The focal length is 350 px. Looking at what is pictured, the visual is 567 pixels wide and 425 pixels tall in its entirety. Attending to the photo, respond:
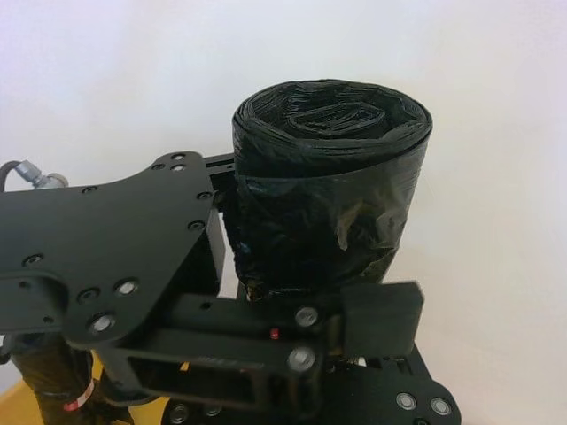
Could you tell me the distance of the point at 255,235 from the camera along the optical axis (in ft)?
0.35

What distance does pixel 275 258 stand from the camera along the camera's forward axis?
0.10 m

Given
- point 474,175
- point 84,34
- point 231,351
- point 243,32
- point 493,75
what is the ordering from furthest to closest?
point 84,34
point 243,32
point 474,175
point 493,75
point 231,351

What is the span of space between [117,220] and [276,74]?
0.565ft

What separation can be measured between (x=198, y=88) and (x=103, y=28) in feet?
0.32

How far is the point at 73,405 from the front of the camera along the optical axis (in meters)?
0.28

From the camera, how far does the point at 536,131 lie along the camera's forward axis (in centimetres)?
19.0

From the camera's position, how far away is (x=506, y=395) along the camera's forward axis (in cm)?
26.0

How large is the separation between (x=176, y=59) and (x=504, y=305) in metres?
0.29

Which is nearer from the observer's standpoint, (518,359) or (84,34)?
(518,359)

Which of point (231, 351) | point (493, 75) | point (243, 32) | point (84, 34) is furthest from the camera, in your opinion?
point (84, 34)

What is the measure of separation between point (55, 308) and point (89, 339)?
0.073 feet

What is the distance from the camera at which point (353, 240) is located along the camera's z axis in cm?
10.0

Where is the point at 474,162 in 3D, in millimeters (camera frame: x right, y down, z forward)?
(114, -30, 209)

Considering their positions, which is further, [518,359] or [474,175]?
[518,359]

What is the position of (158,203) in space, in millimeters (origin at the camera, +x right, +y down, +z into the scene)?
(-40, -3, 110)

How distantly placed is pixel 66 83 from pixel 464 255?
366 mm

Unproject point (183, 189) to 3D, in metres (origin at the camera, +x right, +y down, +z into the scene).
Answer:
(-0.038, -0.008, 0.129)

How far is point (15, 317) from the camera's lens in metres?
0.10

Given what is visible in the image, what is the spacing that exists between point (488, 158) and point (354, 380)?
0.16 m

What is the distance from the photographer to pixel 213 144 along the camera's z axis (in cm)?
28.1

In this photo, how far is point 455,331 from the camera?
25.7 centimetres

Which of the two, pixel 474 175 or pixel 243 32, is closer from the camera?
pixel 474 175
